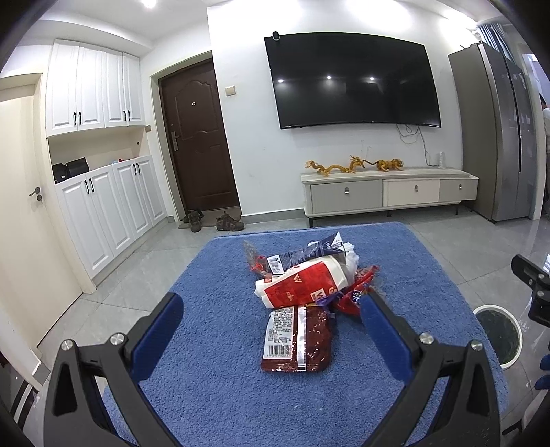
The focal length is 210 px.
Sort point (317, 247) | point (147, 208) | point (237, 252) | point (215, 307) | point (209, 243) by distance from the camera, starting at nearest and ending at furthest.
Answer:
point (317, 247)
point (215, 307)
point (237, 252)
point (209, 243)
point (147, 208)

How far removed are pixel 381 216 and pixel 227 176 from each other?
1775 millimetres

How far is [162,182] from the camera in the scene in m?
2.374

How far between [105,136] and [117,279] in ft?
5.004

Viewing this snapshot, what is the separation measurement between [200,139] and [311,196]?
1660 millimetres

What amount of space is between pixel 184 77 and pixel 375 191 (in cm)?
255.3

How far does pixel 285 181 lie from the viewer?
1.828 meters

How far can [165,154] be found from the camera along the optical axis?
2.300 meters

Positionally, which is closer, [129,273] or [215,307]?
[215,307]

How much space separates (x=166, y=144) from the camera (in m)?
2.300

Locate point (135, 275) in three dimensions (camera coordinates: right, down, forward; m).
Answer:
(-1.121, 0.358, 1.450)

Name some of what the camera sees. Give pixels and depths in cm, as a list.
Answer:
- dark red packet [297, 339]: 25.0 cm
- blue mat [213, 378]: 23.4 cm

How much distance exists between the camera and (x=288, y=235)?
59.9 cm

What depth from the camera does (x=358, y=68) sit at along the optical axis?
4.131 ft

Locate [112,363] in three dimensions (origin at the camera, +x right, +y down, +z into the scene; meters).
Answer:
(-0.055, 0.045, 0.047)

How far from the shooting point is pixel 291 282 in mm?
304

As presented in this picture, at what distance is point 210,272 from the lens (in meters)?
0.483

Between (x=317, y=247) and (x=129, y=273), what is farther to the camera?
(x=129, y=273)
